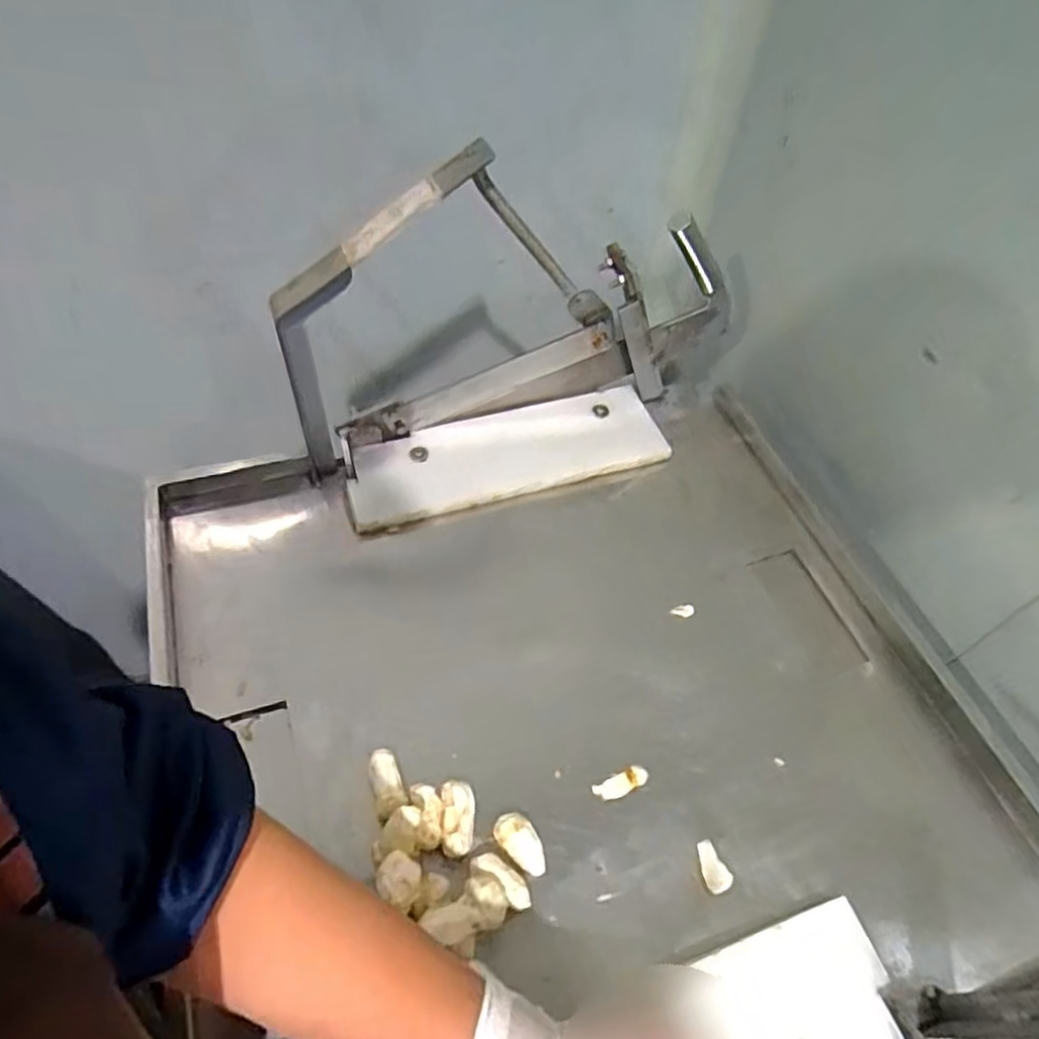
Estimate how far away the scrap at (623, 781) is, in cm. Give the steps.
Edges: (596, 797), (646, 770)
Physical size: about 4.1 cm
Size in pixels = sqrt((646 - 596)^2 + (797 - 770)^2) = 57 px
Focal length: about 690 px
Depth = focal length * physical size / size in pixels = 690 * 4.1 / 57 = 49.6 cm
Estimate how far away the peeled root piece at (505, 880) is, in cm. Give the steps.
Edges: (474, 856), (531, 907)
Physical size: about 5.0 cm
Size in pixels = sqrt((531 - 474)^2 + (907 - 856)^2) = 76 px
Depth = focal length * physical size / size in pixels = 690 * 5.0 / 76 = 45.4 cm
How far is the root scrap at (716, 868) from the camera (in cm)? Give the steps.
Edges: (696, 844), (727, 891)
Physical size: about 3.9 cm
Size in pixels = sqrt((727 - 696)^2 + (891 - 844)^2) = 56 px
Depth = focal length * physical size / size in pixels = 690 * 3.9 / 56 = 48.1 cm
